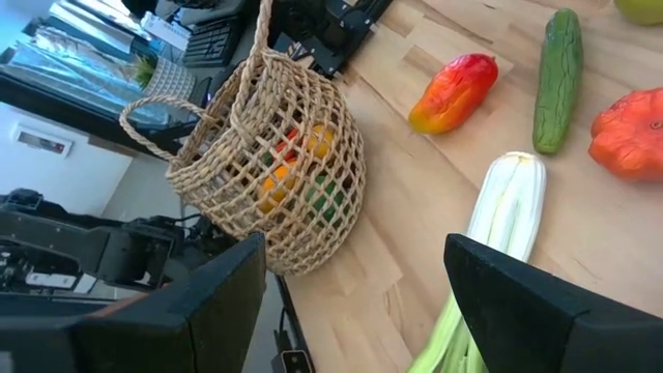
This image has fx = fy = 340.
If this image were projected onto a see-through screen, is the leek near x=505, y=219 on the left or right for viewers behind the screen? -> Left.
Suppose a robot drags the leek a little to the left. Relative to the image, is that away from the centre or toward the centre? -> Toward the centre.
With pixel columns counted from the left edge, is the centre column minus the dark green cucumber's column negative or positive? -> Negative.
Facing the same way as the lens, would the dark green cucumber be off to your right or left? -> Right.
